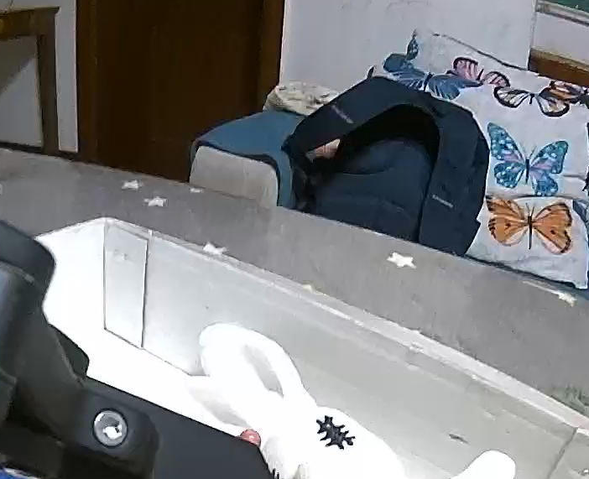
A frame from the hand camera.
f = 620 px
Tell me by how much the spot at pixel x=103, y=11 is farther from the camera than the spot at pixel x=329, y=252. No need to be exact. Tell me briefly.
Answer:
Looks like 6 feet.
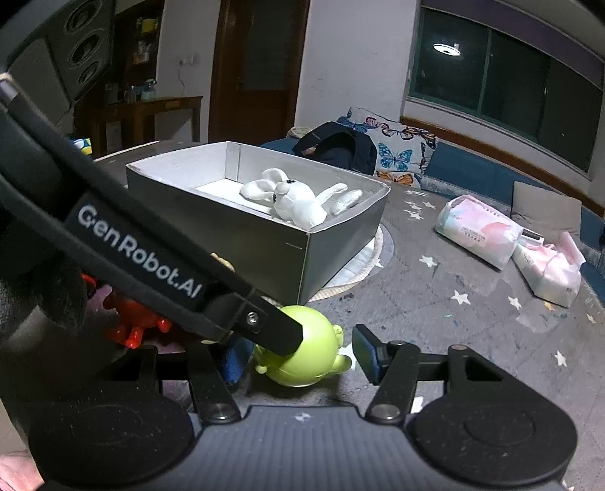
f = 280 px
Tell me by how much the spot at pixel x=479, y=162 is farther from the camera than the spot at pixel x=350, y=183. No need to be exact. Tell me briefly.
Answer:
Looks like 4 feet.
